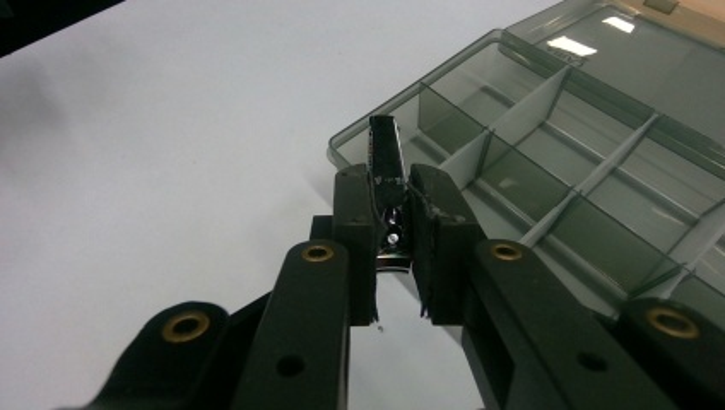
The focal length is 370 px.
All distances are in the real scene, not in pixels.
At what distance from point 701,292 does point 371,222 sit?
136 millimetres

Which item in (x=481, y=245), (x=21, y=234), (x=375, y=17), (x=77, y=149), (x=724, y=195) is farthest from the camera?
(x=375, y=17)

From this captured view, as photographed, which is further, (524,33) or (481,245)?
(524,33)

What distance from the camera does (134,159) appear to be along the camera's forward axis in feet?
0.816

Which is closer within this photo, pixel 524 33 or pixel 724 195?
pixel 724 195

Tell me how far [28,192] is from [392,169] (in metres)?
0.268

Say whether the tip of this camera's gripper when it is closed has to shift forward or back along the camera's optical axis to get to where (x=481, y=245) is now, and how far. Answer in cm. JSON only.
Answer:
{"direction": "back", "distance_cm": 3.7}

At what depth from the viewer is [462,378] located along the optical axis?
0.162 m

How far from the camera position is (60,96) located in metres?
0.294

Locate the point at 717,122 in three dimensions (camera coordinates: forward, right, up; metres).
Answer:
(0.217, 0.209, 0.049)

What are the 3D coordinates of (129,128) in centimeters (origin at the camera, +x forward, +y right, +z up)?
(26.6, -16.7, 5.5)

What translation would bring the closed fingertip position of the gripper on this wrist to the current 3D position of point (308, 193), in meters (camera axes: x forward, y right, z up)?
(0.108, -0.040, 0.013)

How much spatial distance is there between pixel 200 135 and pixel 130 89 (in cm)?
9.0

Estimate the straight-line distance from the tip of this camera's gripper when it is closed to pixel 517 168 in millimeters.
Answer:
98

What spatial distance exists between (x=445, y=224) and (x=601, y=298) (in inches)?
5.62

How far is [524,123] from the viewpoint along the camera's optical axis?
20.8 centimetres

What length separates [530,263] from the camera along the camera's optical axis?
0.069 metres

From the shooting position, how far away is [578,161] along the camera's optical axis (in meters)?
0.214

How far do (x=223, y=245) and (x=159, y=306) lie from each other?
0.044 meters

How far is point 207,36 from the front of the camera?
0.317 meters

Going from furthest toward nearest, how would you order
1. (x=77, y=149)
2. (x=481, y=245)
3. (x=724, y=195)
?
(x=77, y=149), (x=724, y=195), (x=481, y=245)

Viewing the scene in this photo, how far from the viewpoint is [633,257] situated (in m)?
0.155

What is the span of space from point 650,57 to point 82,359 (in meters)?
0.383

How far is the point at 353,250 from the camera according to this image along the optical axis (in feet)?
0.265

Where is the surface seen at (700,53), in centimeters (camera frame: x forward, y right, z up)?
(24.6, 22.5, 10.0)

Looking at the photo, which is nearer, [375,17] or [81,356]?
[81,356]

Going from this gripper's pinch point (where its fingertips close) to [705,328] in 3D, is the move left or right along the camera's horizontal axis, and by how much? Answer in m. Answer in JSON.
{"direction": "right", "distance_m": 0.045}
